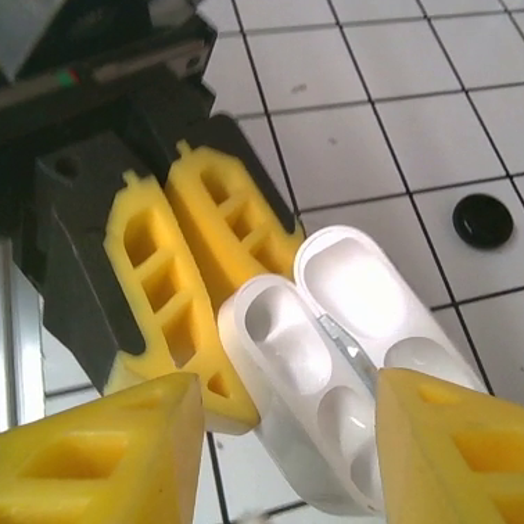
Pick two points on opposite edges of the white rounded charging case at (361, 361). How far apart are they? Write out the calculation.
Physical span ≈ 5.0 cm
Edges: (259, 437), (428, 313)
Span in pixels = √((428 − 259)² + (437 − 313)²) = 210 px
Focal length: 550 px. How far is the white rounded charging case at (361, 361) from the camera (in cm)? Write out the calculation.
Depth = focal length × physical span ÷ span in pixels = 550 × 5.0 ÷ 210 = 13.1 cm
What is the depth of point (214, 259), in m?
0.138
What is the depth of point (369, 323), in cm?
12.8
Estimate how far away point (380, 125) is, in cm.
49.8
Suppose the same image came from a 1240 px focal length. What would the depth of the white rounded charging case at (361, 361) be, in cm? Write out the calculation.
Depth = focal length × physical span ÷ span in pixels = 1240 × 5.0 ÷ 210 = 29.5 cm
